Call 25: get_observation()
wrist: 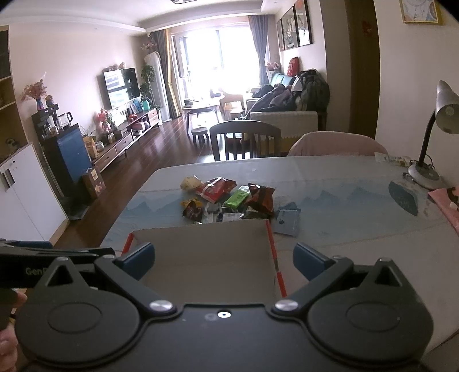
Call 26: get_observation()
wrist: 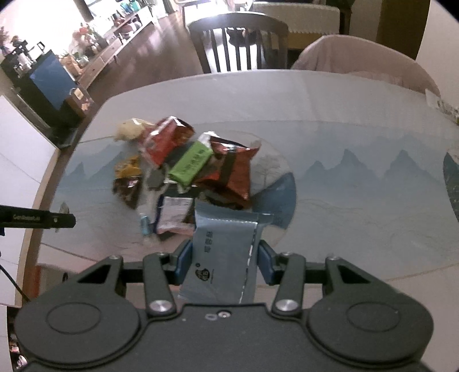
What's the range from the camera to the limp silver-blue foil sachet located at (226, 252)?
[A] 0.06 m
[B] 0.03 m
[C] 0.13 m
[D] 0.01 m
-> C
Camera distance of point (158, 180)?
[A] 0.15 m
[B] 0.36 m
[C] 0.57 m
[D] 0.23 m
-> B
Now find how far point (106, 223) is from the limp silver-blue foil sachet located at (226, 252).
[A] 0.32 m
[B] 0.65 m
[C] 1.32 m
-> A
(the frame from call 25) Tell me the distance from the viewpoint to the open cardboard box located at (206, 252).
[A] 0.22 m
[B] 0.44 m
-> B
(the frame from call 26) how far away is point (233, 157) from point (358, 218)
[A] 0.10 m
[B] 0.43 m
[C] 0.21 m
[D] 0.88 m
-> C
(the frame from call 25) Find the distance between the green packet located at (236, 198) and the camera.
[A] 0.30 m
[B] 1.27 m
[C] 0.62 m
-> C
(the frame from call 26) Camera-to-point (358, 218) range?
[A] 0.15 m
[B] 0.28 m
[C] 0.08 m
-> B
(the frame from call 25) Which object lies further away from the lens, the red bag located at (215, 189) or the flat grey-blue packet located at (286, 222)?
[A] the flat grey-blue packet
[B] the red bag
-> B
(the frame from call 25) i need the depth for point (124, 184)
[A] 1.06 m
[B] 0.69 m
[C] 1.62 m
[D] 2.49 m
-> D
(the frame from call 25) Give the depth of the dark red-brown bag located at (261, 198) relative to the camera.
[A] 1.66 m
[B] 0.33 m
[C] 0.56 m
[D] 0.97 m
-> C
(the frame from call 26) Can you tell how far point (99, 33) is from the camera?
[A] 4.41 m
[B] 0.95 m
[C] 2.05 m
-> C
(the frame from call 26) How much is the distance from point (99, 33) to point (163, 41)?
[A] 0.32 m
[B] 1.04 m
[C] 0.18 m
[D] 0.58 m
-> B
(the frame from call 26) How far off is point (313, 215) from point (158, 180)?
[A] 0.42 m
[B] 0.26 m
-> B
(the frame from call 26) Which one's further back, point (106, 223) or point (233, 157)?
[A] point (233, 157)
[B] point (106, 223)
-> B
